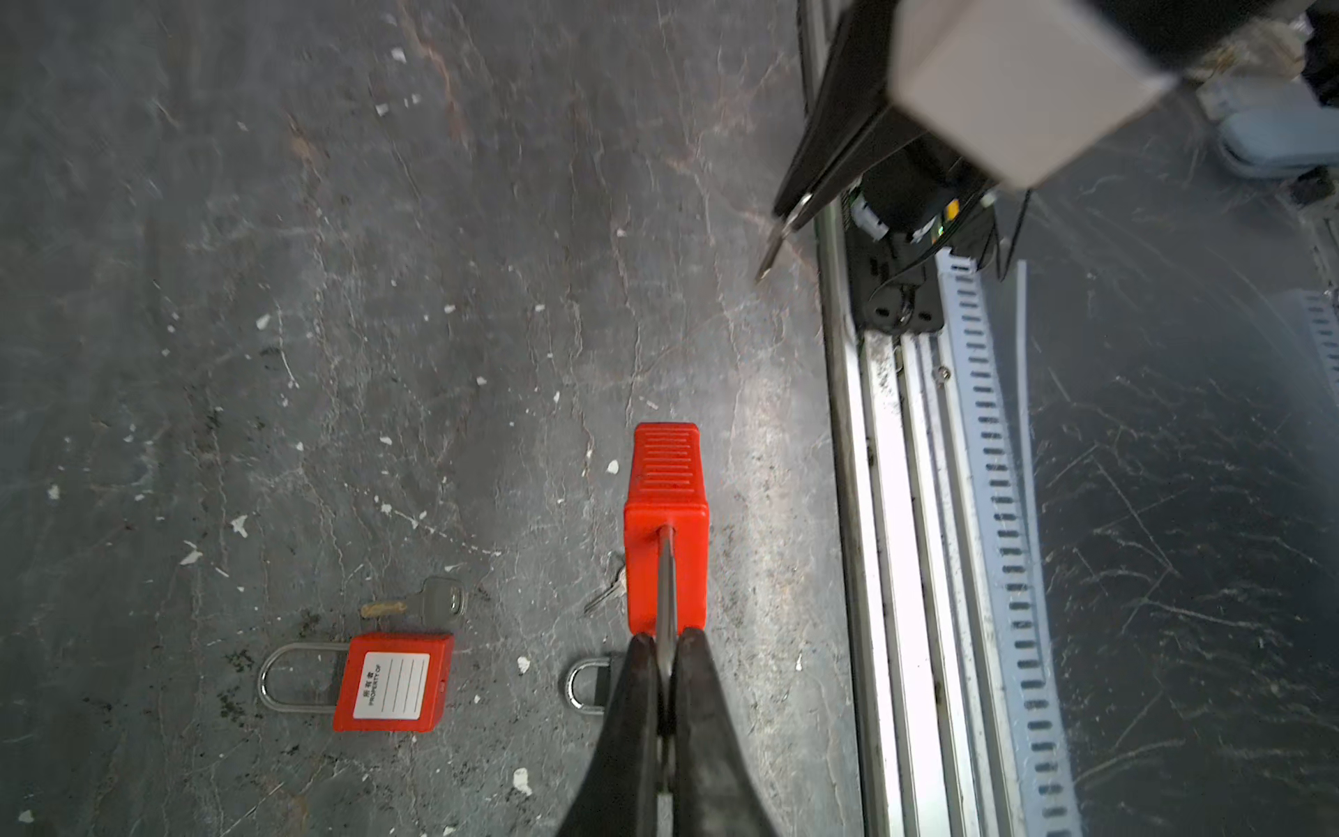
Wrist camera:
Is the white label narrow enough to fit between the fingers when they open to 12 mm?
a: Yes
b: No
b
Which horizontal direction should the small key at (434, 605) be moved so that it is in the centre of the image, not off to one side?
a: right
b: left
a
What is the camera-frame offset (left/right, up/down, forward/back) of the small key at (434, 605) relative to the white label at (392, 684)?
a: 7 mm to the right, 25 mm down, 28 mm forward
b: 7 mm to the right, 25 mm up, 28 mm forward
b
